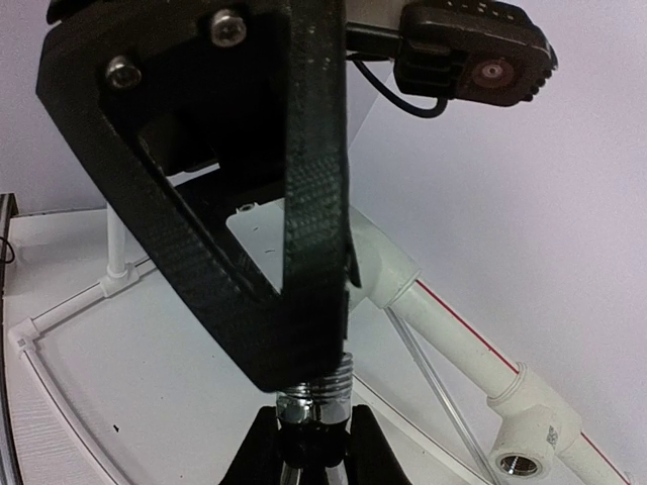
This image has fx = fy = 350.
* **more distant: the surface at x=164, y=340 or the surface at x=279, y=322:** surface at x=164, y=340
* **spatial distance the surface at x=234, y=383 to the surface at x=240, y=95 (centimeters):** 48
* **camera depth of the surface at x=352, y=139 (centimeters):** 82
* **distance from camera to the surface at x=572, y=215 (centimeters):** 43
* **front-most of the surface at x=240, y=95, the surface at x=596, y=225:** surface at x=240, y=95
